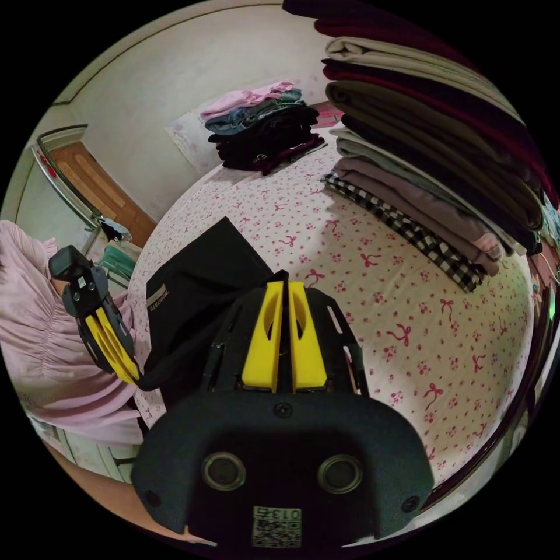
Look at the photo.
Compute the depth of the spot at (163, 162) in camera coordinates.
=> Roughly 59 inches from the viewpoint.
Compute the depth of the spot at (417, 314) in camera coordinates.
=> Roughly 7 inches from the viewpoint.
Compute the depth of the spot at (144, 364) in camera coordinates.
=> Roughly 12 inches from the viewpoint.
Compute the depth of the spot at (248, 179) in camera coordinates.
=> Roughly 21 inches from the viewpoint.
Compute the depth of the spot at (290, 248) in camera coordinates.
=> Roughly 12 inches from the viewpoint.
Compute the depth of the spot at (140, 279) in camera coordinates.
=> Roughly 20 inches from the viewpoint.
